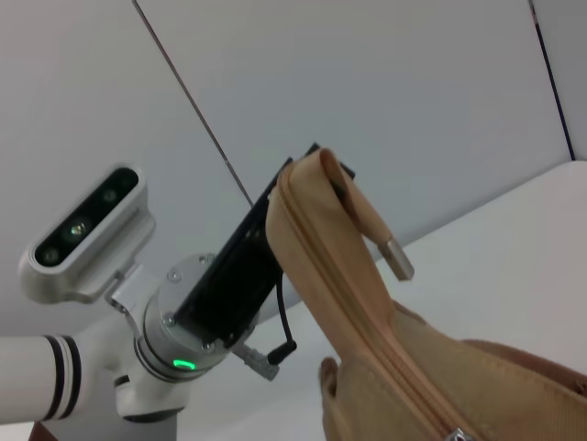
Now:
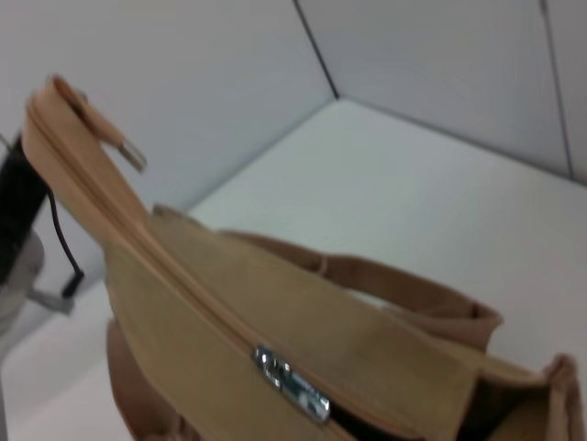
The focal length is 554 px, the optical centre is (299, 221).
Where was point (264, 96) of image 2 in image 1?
[487, 145]
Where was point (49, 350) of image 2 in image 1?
[219, 373]
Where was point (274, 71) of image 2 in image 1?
[504, 119]
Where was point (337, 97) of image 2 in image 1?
[574, 159]
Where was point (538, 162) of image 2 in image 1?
out of view
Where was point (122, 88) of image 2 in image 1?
[340, 121]
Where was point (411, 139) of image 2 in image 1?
out of view
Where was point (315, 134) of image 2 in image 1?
[540, 195]
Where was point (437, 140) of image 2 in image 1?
out of view
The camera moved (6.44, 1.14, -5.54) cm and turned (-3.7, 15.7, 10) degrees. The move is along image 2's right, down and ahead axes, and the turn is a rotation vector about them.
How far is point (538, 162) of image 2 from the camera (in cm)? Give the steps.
Match in image 1: out of view, so can't triangulate
Estimated depth ≈ 55.3 cm
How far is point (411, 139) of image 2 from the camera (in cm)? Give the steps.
Match in image 1: out of view, so can't triangulate
Estimated depth ≈ 67.9 cm
